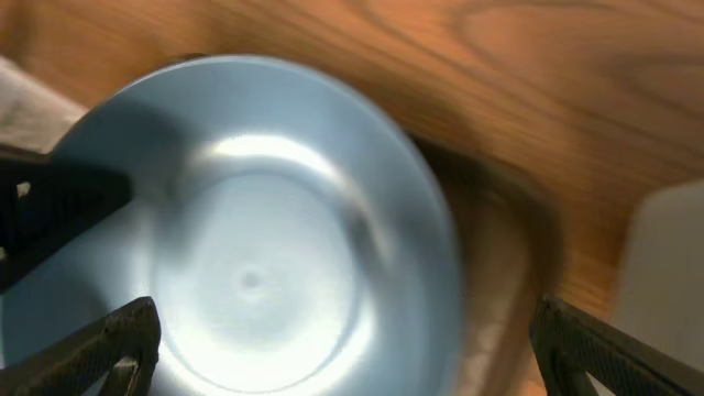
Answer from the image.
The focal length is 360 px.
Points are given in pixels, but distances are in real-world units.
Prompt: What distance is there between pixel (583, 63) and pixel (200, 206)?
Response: about 25.6 cm

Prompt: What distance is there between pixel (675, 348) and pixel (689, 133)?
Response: about 13.6 cm

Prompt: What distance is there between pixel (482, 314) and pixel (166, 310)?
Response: about 18.1 cm

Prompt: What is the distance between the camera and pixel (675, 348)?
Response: about 14.0 cm

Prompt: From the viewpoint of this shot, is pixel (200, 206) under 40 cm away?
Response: yes

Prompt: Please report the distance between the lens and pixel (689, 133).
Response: about 20.7 cm

